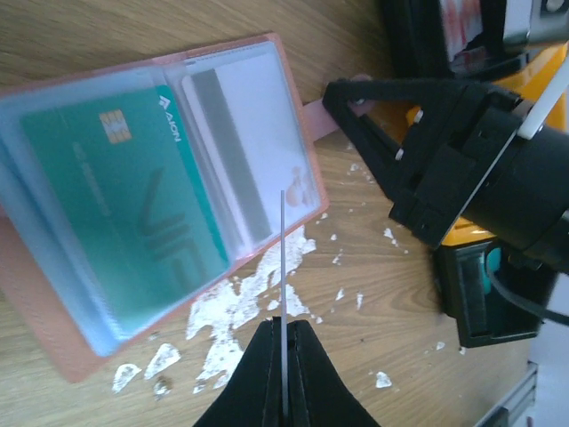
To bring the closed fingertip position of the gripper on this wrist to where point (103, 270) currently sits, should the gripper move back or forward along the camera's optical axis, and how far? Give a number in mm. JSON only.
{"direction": "forward", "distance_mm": 42}

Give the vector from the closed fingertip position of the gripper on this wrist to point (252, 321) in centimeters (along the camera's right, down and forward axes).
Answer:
(-1.8, 2.4, 9.8)

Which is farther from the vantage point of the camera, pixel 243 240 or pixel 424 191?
pixel 243 240

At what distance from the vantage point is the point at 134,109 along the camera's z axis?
5.54 inches

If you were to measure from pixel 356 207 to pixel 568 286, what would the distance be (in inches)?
23.58

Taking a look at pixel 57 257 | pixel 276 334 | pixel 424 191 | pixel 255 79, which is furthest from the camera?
pixel 255 79

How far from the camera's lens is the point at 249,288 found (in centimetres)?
19.0

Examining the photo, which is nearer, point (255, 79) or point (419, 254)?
point (255, 79)

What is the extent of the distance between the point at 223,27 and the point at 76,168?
96mm

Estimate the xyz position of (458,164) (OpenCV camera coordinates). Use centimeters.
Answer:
(7.3, -2.2, 14.4)

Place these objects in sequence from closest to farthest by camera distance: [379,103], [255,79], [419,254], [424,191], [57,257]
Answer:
[57,257]
[424,191]
[255,79]
[379,103]
[419,254]

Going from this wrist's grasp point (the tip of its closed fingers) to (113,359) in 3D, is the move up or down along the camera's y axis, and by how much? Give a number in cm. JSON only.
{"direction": "down", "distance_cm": 2.6}

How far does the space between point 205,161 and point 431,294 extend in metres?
0.275

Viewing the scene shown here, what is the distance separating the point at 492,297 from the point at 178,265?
11.94 inches

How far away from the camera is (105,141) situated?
13.4cm

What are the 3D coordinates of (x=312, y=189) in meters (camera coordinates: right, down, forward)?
(0.018, -0.017, 0.213)

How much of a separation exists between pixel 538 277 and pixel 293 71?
336 millimetres

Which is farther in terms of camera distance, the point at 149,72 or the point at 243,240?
the point at 243,240

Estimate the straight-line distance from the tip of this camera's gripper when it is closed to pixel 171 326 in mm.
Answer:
86

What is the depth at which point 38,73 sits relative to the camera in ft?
0.396

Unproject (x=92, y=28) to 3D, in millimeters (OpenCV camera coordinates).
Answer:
(-72, -71, 130)

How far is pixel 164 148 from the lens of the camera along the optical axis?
0.150 m

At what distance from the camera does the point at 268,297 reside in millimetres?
200

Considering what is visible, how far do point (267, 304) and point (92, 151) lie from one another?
0.392ft

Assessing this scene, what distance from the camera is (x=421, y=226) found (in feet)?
0.521

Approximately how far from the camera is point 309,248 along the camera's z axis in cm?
22.0

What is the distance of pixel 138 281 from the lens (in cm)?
14.6
